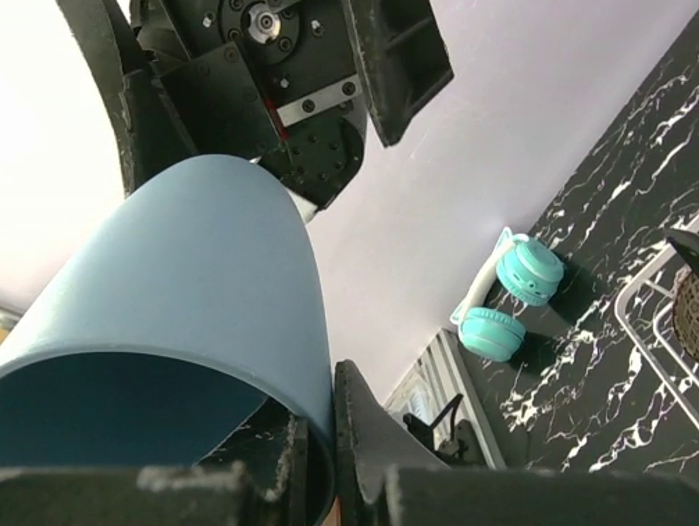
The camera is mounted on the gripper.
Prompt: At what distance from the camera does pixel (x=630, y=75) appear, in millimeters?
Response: Looking through the camera, pixel (x=630, y=75) is about 759 mm away.

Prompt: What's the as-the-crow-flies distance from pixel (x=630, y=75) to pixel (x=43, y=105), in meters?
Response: Pixel (x=630, y=75) and pixel (x=43, y=105) sit about 0.808 m from each other.

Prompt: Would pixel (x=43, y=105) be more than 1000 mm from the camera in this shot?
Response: no

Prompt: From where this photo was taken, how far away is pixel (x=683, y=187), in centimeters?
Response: The depth of pixel (x=683, y=187) is 60.3 cm.

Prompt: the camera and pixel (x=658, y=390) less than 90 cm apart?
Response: yes

